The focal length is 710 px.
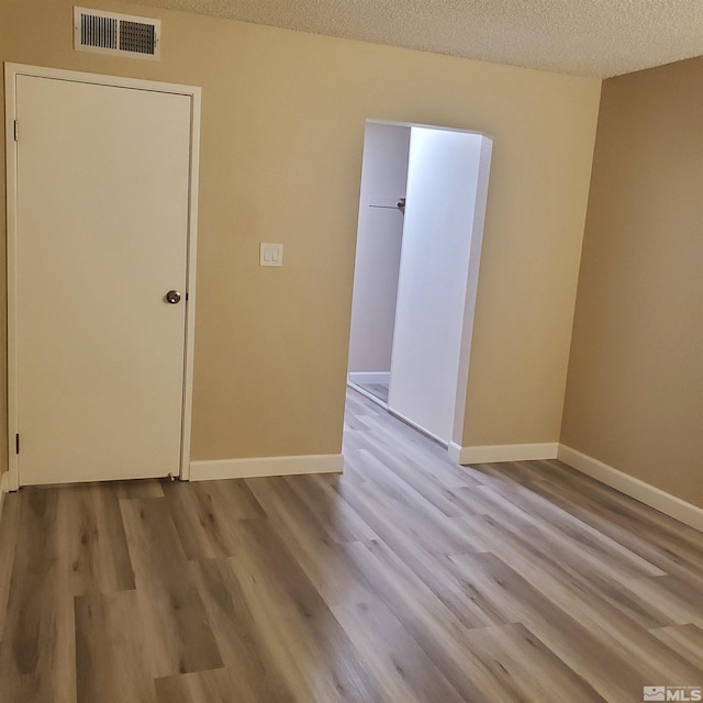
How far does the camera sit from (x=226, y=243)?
3607mm

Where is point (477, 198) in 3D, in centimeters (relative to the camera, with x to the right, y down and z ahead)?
(74, -90, 418)

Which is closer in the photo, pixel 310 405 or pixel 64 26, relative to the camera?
pixel 64 26

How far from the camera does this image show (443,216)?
15.3 feet

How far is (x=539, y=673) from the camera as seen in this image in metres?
2.27

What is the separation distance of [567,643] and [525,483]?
1640 mm

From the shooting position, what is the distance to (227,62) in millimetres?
3453

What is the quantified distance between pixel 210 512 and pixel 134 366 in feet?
2.71

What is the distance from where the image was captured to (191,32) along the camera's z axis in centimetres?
338

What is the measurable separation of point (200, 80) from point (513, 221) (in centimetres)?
190

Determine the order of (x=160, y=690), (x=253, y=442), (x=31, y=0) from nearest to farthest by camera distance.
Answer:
(x=160, y=690) < (x=31, y=0) < (x=253, y=442)

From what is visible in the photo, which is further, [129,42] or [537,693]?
[129,42]

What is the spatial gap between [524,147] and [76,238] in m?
2.49

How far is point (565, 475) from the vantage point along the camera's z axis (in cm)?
425

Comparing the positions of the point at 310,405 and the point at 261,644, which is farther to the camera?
the point at 310,405

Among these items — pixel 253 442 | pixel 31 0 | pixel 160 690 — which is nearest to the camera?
pixel 160 690

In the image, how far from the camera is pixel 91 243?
3.38 metres

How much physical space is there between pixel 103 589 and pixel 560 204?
3211 mm

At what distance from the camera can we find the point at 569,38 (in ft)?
11.1

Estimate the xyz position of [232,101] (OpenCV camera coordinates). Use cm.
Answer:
(-58, -122, 350)

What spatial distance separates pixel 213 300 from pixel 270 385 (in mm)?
548

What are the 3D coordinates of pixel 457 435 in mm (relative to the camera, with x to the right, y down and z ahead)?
(642, 509, 4324)

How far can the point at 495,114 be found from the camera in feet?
13.1
